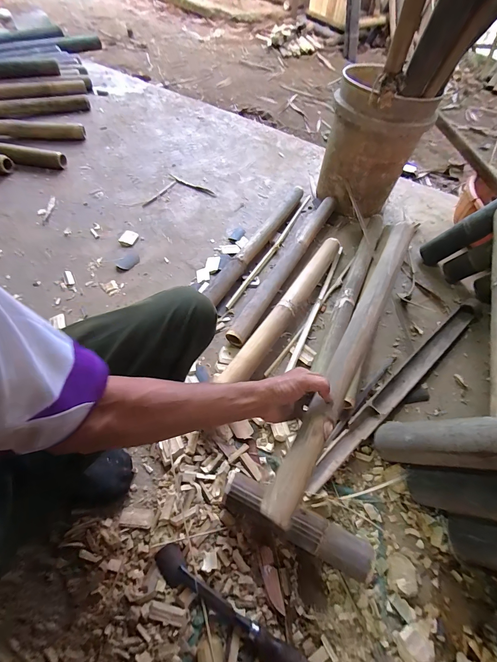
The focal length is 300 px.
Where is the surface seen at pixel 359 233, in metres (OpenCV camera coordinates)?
(0.370, -0.327, 0.976)

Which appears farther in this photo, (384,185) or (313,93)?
(313,93)

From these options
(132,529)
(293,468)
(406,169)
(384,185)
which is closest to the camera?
(293,468)

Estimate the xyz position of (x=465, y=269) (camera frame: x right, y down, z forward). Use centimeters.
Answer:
(62.1, -18.0, 84.3)

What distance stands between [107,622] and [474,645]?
0.56 metres

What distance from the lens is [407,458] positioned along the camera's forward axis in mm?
561

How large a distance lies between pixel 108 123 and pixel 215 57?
1.43 meters

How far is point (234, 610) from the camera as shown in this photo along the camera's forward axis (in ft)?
1.60

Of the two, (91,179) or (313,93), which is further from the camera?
(313,93)

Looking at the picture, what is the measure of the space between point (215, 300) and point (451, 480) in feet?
1.95

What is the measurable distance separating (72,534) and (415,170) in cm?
198.6

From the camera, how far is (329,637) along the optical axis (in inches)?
18.83

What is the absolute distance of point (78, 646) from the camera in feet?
1.52

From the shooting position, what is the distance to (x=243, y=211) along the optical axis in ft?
3.37

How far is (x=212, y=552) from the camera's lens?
522mm

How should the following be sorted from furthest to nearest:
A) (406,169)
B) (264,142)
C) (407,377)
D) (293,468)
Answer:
(406,169), (264,142), (407,377), (293,468)

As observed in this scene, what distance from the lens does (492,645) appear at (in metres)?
0.48

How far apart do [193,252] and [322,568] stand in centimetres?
79.7

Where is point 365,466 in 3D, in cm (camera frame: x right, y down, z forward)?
(23.6, 27.0, 61.5)

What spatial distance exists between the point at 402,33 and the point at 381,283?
55.6 centimetres

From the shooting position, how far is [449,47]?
2.139 ft

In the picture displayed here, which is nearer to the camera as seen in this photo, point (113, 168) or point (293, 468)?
point (293, 468)

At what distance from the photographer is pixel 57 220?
929mm
